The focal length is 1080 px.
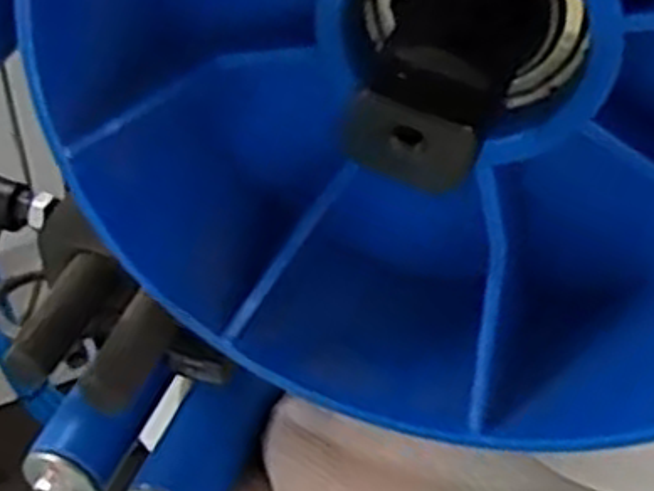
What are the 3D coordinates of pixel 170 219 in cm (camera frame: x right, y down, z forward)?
(-2.9, -0.5, 20.3)

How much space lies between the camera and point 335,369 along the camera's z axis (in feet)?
0.683

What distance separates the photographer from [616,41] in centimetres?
17.3

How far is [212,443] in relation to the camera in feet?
0.867

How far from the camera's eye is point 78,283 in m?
0.246

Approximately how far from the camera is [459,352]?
0.214 m

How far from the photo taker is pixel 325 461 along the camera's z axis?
0.243 metres

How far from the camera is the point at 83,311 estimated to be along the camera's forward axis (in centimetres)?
24.3

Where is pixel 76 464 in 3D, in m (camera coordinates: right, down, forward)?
(-0.061, 0.054, 0.260)

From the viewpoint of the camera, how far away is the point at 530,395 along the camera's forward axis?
0.201 metres

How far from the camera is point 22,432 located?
99.5 cm
